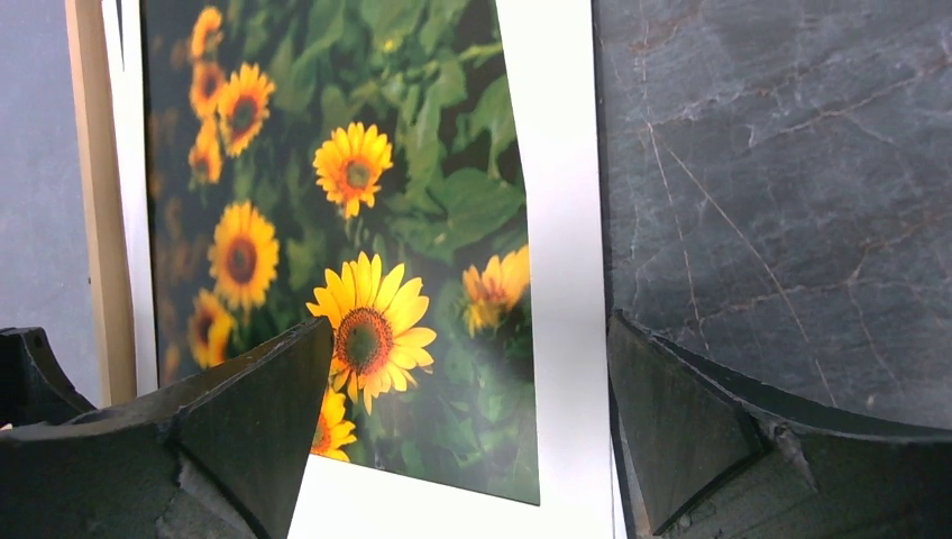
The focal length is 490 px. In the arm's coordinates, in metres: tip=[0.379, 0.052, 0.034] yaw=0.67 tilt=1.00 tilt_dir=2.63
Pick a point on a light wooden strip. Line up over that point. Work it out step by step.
Light wooden strip: pixel (84, 83)
Where the gripper would land: (504, 319)
Offset right in the image ≈ -0.312 m
Offset up in the image ≈ 0.144 m
Image right, in the arm's axes = (cos(yaw), sin(yaw)) = (cos(0.67), sin(0.67)) = (0.784, 0.621)
Image up, in the arm's axes = (-sin(yaw), cos(yaw)) = (-0.621, 0.784)
Move = offset right × image right + offset up × image up = -0.312 × (0.784, 0.621) + 0.144 × (-0.621, 0.784) = (-0.334, -0.081) m
Goal = tip + move = (0.379, 0.052) + (-0.334, -0.081) = (0.045, -0.029) m
Length of the move = √((-0.334)² + (-0.081)²) = 0.344 m
Lined up to begin with (within 0.02 m)? 0.344 ≥ 0.02, so no
